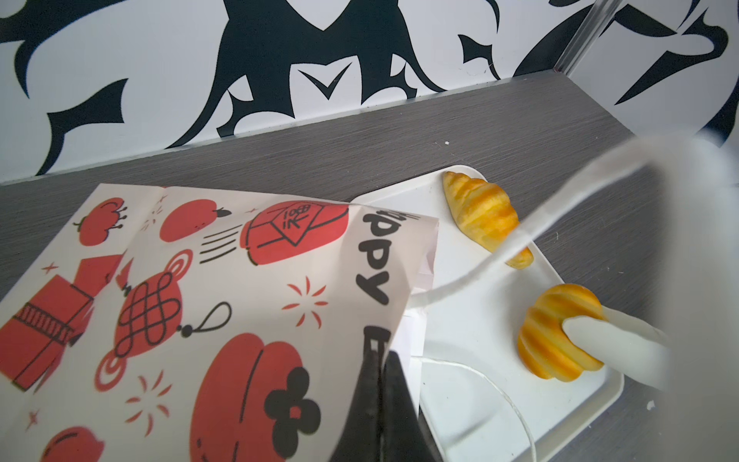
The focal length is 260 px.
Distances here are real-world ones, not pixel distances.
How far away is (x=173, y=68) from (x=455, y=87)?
1.579 ft

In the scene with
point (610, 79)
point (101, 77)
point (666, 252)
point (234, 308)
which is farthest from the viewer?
point (610, 79)

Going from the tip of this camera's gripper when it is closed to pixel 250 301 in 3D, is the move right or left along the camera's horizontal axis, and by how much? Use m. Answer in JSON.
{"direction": "left", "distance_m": 0.067}

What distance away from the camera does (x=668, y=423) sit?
10.44 inches

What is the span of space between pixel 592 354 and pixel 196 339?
314mm

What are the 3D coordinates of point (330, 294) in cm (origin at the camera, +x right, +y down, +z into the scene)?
(-2.3, 3.3, 12.2)

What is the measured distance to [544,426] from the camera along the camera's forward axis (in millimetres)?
250

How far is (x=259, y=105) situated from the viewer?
1.304 feet

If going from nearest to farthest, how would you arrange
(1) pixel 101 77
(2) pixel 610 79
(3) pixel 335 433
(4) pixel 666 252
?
(3) pixel 335 433 → (1) pixel 101 77 → (4) pixel 666 252 → (2) pixel 610 79

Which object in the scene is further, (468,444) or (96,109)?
(96,109)

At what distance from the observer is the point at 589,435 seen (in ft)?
0.829

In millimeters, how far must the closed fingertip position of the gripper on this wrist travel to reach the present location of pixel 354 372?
11

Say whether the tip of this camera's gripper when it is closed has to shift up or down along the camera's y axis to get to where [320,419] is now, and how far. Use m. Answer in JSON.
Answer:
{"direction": "down", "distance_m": 0.020}

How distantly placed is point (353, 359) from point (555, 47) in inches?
30.16

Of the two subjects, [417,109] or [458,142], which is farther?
[417,109]

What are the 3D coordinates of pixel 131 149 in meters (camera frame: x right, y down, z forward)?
(-0.353, -0.095, 0.366)

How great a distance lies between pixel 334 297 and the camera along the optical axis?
12.1 centimetres

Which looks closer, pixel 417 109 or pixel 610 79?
pixel 417 109

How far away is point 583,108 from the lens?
1.759 feet

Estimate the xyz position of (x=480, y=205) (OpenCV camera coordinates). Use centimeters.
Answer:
(12.3, -1.7, 31.4)

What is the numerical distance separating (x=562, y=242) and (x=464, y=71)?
36.1 centimetres

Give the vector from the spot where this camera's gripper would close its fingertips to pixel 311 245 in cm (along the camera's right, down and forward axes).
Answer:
(-3.5, -3.9, 4.4)

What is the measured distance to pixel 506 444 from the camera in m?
0.239

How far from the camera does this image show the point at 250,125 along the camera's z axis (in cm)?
41.5

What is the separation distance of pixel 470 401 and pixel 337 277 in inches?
8.64

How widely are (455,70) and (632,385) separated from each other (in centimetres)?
51.9

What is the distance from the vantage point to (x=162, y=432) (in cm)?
12.3
